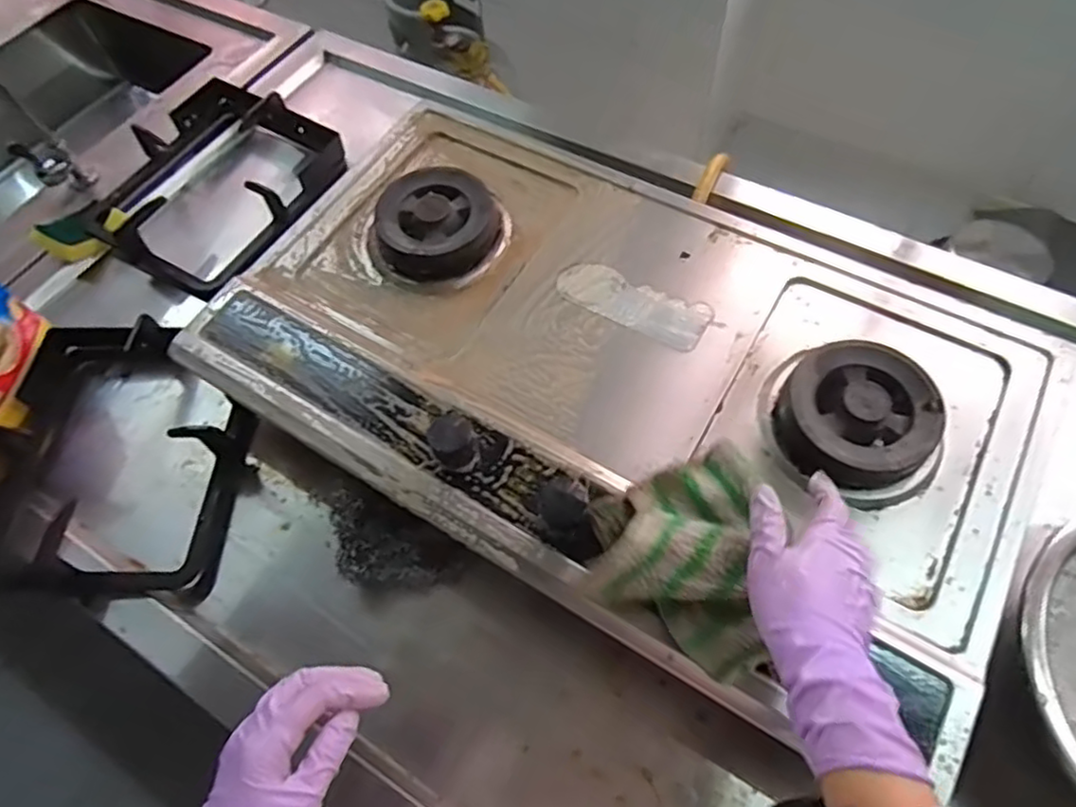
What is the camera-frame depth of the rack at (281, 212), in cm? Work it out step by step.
Edge pixels: (285, 102), (126, 264)
Physical span parallel to the image plane ≈ 29.4 cm
Span in the image = √((285 − 126)² + (264 − 102)²) = 227 px
Focal length ≈ 660 px
Distance from the camera = focal length × physical span ÷ span in the image = 660 × 29.4 ÷ 227 = 85.5 cm
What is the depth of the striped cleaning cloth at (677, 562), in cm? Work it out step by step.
Edge pixels: (721, 442), (721, 683)
Physical span parallel to the image plane ≈ 17.4 cm
Span in the image = 683 − 442 = 241 px
Distance from the camera = focal length × physical span ÷ span in the image = 660 × 17.4 ÷ 241 = 47.7 cm
